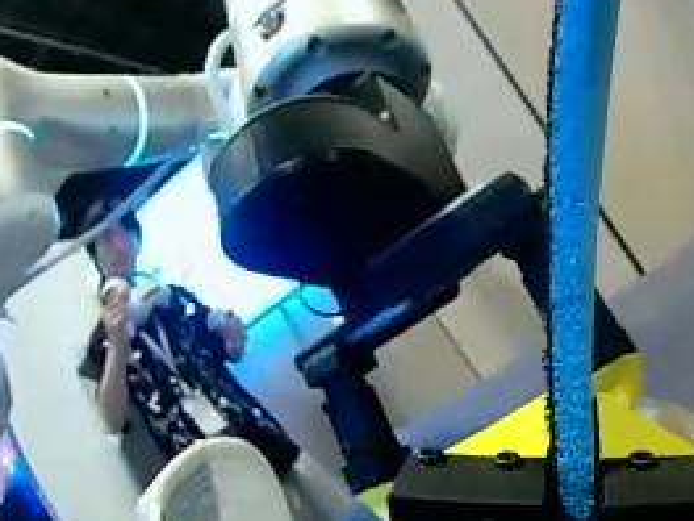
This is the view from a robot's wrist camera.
Depth-wise, of point [469, 3] and point [300, 380], the nearer is point [469, 3].
Between point [469, 3] and point [306, 406], the distance is 5.0 feet.
For point [471, 467] versus point [306, 406], closer to the camera is point [471, 467].
The z-distance from the camera to point [616, 417] is 0.3 feet.
When point [266, 398] and point [626, 235] are compared by distance to the camera, the closer is point [626, 235].
